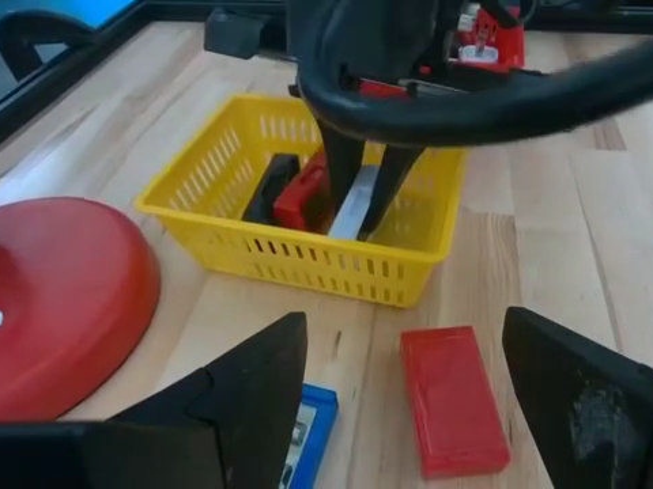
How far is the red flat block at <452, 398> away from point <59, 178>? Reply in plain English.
The direct distance between the red flat block at <452, 398> and point <59, 178> works out to 319 mm.
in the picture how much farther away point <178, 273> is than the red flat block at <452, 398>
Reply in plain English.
The distance from the camera to point <178, 273> exceeds that to the red flat block at <452, 398> by 87 mm.
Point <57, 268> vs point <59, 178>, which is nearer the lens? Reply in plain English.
From the camera's viewpoint, the closer of point <57, 268> and point <59, 178> is point <57, 268>.
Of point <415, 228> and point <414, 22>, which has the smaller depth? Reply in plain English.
Comparing point <415, 228> and point <414, 22>, the smaller distance from the camera belongs to point <414, 22>.
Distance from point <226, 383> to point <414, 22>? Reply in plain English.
The Euclidean distance from point <414, 22> to point <226, 383> measures 133 mm.
